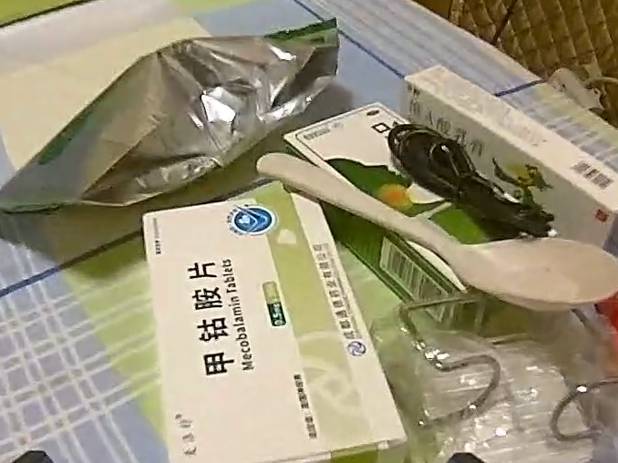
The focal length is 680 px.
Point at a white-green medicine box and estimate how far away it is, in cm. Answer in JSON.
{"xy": [275, 391], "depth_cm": 20.8}
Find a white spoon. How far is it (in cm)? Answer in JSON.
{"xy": [529, 272], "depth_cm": 21.3}
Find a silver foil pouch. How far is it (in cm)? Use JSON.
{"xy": [194, 103], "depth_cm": 30.4}
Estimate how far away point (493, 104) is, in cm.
29.7
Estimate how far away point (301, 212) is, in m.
0.265
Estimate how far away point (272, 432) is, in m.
0.198
